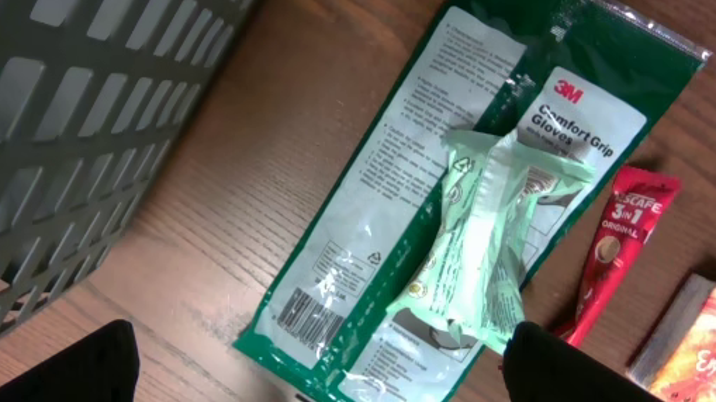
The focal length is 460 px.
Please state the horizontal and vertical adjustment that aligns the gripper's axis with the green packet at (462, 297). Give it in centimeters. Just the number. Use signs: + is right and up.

7.9, -9.0

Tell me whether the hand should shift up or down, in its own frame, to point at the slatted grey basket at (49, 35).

up

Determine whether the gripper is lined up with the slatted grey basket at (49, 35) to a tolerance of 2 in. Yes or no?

No.

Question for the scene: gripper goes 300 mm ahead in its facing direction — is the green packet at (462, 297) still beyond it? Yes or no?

No.

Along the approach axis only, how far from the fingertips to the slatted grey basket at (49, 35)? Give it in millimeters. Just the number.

49

